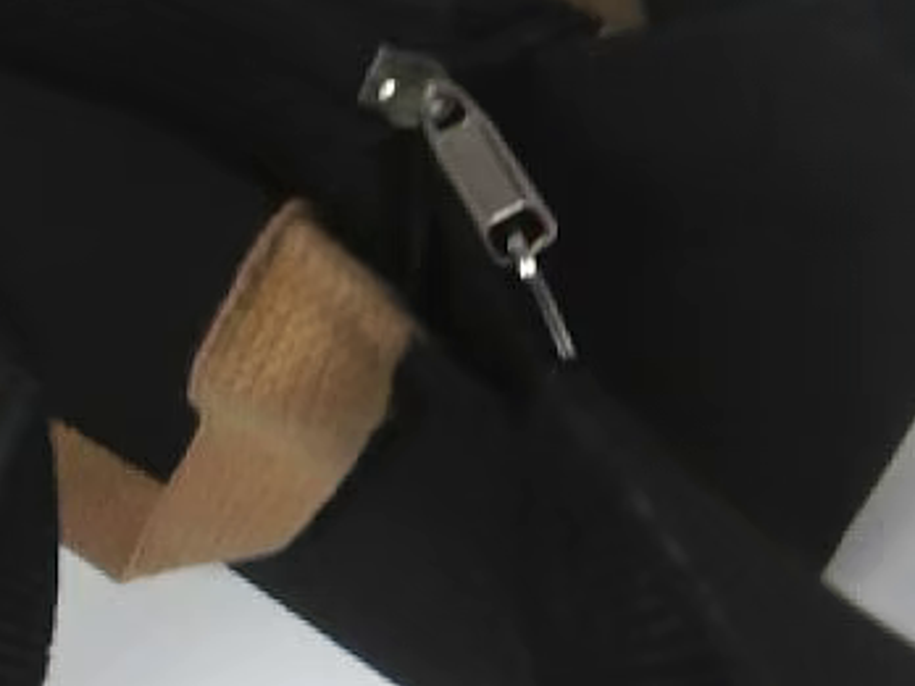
Q1. To grab the zipper near (408,90), do I steer left or right?
A1. right

